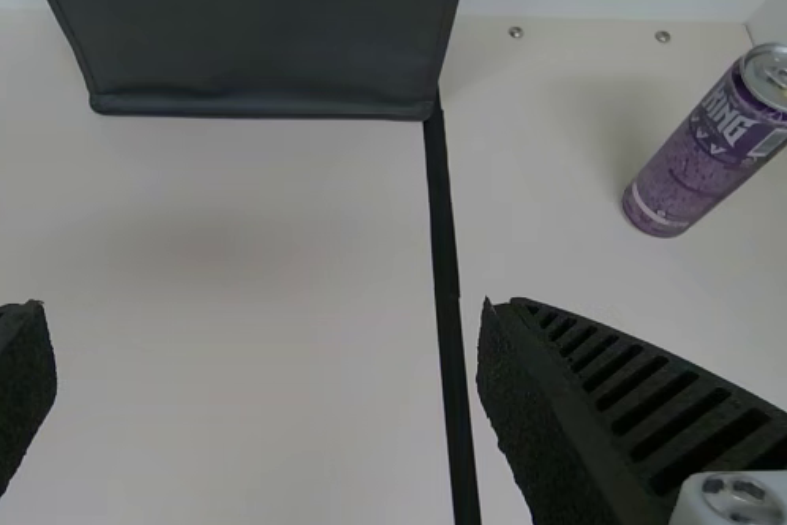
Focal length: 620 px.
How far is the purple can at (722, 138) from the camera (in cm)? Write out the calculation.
Physical size ≈ 5.7 cm
Opposite edges: (695, 108), (753, 173)
Size in the image = √((753 - 695)² + (173 - 108)²) = 87 px
Depth = focal length × physical size / size in the image = 620 × 5.7 / 87 = 40.6 cm
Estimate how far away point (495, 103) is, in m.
0.55
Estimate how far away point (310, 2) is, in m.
0.44
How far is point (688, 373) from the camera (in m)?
0.08
